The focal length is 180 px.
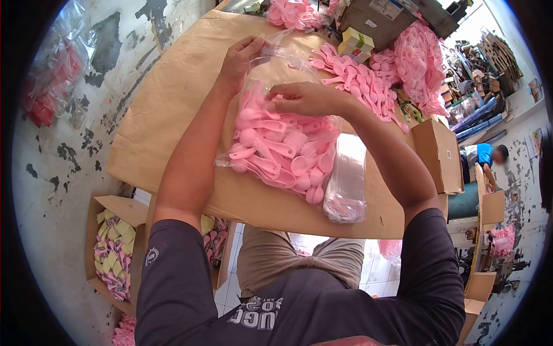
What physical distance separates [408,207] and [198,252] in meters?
0.393

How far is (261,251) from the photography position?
1.740ft

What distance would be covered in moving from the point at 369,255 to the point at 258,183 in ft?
4.982

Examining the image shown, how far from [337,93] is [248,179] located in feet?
0.761

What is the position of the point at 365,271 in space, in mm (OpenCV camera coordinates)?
(770, 962, 1324)

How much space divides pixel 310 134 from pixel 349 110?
111 mm

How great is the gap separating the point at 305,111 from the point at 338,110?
0.054 metres

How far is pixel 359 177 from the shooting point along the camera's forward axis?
0.383 m

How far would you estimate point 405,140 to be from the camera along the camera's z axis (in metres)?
0.504

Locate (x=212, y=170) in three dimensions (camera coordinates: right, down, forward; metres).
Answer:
(-0.127, 0.003, 0.304)

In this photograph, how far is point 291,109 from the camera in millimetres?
292

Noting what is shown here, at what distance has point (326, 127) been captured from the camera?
0.359 metres

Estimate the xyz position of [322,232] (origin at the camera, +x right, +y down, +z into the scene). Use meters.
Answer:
(0.086, 0.139, 0.361)

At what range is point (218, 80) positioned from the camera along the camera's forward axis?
299mm

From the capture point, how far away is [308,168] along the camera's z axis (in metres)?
0.330

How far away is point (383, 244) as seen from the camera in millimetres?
701

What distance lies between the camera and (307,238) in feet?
4.137
